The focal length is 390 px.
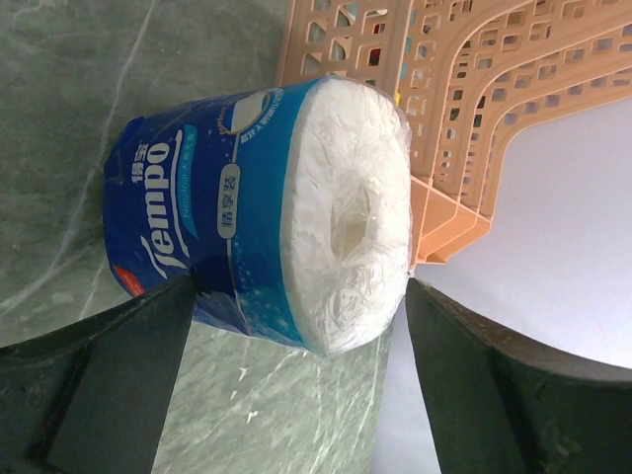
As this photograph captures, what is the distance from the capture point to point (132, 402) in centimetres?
9.9

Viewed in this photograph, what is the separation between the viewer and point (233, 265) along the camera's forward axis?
0.437 feet

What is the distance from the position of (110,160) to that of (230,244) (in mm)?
88

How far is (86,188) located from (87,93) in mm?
42

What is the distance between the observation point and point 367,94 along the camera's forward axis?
150 mm

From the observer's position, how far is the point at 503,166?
0.49 metres

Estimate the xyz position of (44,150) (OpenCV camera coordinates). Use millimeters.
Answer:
(-113, -37, 160)

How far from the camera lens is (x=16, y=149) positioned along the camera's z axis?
152mm

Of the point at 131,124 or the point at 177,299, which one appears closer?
the point at 177,299

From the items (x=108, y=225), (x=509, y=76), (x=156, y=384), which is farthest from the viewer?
(x=509, y=76)

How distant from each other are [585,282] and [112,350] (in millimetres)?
500

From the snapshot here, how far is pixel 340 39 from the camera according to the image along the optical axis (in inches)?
9.40

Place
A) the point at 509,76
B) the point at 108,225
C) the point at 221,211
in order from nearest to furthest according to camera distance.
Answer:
1. the point at 221,211
2. the point at 108,225
3. the point at 509,76

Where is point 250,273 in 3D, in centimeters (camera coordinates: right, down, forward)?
(-2.2, 1.1, 13.1)

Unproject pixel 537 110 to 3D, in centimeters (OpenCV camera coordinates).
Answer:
(26.3, -15.3, 45.1)

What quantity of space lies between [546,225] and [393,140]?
0.39 meters

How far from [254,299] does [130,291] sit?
0.282 feet

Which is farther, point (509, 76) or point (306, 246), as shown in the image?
point (509, 76)

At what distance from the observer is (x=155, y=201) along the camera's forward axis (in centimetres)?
15.1

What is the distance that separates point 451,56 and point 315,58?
0.10 metres

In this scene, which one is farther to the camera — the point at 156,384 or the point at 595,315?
the point at 595,315

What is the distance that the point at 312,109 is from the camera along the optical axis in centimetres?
13.0

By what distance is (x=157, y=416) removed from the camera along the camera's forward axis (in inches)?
4.56
